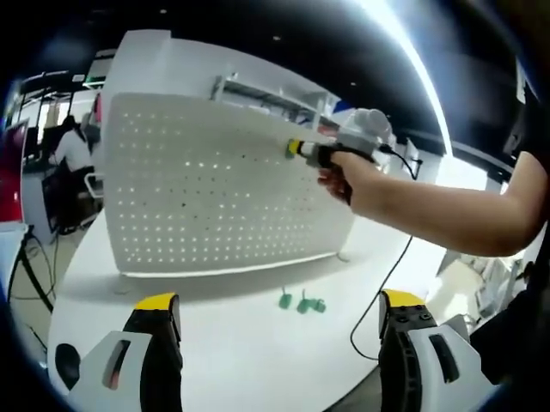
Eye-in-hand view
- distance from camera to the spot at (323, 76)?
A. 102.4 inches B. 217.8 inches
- A. 102.4 inches
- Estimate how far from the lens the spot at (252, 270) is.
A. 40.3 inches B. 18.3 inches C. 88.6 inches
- B. 18.3 inches
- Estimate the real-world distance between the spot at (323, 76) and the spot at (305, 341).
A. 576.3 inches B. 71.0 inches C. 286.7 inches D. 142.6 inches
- D. 142.6 inches
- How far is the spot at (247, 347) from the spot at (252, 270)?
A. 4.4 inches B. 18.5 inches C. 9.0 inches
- C. 9.0 inches
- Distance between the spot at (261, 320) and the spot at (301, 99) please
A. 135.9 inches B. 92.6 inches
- A. 135.9 inches
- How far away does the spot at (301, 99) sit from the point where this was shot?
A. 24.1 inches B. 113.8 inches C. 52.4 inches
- B. 113.8 inches
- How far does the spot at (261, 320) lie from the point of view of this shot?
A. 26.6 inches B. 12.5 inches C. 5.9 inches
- B. 12.5 inches
